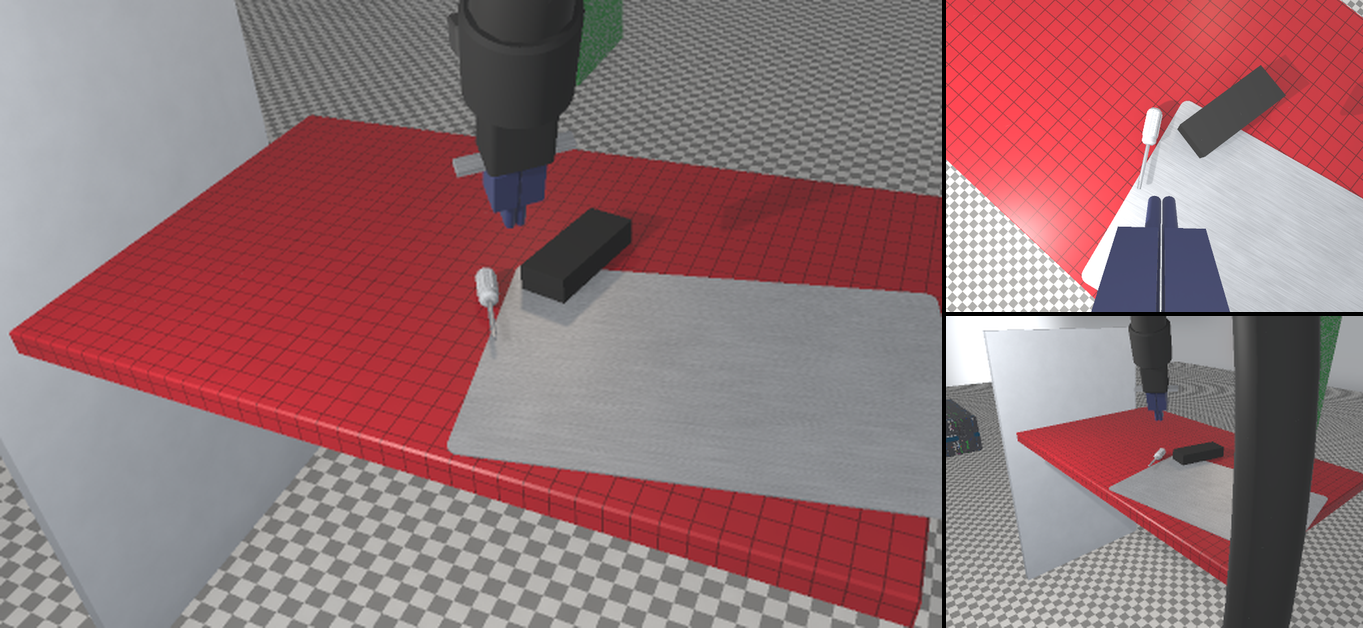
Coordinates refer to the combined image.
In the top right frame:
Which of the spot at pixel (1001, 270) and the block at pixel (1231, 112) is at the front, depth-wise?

The block at pixel (1231, 112).

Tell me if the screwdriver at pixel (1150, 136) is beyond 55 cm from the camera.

No.

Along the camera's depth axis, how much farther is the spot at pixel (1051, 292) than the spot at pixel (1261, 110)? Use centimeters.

58.4 cm.

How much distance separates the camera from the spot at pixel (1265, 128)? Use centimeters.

25.2 cm.

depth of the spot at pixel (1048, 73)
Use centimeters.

25.5 cm.

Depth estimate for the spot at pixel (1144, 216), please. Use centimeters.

24.0 cm.

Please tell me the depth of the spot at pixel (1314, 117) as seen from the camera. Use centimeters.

25.4 cm.

